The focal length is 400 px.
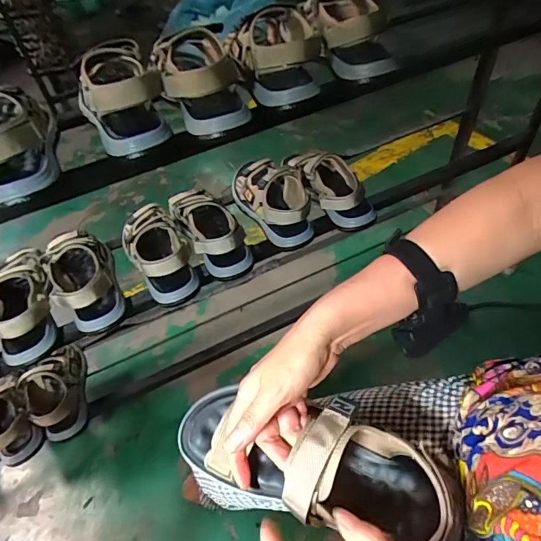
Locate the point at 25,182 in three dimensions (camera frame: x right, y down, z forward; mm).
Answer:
(-294, -105, 484)

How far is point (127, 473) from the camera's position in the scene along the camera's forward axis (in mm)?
952

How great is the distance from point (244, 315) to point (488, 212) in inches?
36.84

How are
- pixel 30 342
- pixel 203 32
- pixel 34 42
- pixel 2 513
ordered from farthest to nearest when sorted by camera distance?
1. pixel 34 42
2. pixel 2 513
3. pixel 30 342
4. pixel 203 32

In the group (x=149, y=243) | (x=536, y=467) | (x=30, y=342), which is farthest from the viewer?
(x=149, y=243)

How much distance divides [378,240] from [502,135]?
961 millimetres

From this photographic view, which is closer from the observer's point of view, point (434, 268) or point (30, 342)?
point (434, 268)

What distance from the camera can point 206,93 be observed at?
52.1 cm

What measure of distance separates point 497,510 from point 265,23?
745 millimetres

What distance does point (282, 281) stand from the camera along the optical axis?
1.217m

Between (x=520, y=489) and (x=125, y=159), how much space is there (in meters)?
0.542

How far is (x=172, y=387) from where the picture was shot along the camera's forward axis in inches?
39.69

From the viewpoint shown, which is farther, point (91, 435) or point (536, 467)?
point (91, 435)

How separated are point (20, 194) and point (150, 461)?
28.93 inches

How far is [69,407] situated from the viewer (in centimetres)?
87.6

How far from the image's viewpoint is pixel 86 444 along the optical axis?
1004 mm

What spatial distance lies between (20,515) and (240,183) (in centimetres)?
88.9

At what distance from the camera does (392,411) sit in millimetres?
443

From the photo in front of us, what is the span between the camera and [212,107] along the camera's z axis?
1.843 ft

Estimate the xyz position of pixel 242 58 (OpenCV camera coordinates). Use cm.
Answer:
(-4.3, -32.9, 62.4)

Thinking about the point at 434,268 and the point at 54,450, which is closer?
the point at 434,268

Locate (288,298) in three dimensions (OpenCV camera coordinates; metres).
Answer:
(0.053, 0.085, 1.223)

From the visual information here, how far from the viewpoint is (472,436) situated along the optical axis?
38.4 cm
